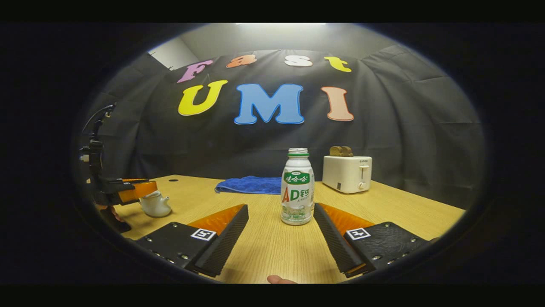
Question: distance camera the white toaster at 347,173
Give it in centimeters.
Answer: 40.3 centimeters

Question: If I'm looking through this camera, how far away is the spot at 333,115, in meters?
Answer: 0.583 meters

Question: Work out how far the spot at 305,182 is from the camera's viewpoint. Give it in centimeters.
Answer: 22.6 centimeters

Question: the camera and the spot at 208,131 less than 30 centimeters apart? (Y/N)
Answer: N

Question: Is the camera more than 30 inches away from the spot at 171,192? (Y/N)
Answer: N

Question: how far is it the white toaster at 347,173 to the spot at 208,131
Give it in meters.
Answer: 0.687 meters

